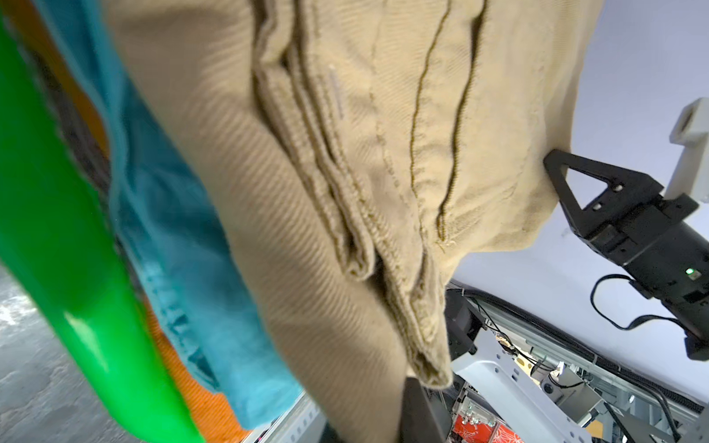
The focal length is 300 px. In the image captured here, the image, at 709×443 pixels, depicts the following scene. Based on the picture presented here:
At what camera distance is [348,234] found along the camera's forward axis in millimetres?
81

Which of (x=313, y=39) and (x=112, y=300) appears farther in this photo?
(x=112, y=300)

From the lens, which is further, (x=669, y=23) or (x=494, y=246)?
(x=669, y=23)

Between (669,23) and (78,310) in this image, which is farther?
(669,23)

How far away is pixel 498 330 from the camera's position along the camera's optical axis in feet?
2.27

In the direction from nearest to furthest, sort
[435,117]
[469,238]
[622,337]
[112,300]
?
[112,300] < [435,117] < [469,238] < [622,337]

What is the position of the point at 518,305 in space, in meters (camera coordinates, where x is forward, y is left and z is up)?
(0.684, -0.392, -0.188)

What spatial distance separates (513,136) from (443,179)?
0.08 metres

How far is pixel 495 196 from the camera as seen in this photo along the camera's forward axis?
0.22 m

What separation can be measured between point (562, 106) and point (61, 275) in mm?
315

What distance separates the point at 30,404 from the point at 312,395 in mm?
189

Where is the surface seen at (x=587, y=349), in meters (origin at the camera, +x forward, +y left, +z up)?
(0.626, -0.518, -0.266)

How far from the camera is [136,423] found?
10.2 cm

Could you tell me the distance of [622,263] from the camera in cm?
21.5

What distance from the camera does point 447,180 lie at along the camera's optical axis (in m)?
0.17

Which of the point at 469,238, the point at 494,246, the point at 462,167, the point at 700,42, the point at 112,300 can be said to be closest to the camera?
the point at 112,300

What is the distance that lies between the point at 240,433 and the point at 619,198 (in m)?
0.29

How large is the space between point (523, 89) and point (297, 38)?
181mm

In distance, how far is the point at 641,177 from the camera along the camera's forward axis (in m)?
0.22

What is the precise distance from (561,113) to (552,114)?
0.01 metres

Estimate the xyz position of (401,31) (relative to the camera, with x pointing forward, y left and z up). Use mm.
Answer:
(104, -17, 62)

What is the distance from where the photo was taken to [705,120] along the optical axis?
203mm

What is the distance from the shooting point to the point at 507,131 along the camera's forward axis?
0.635ft
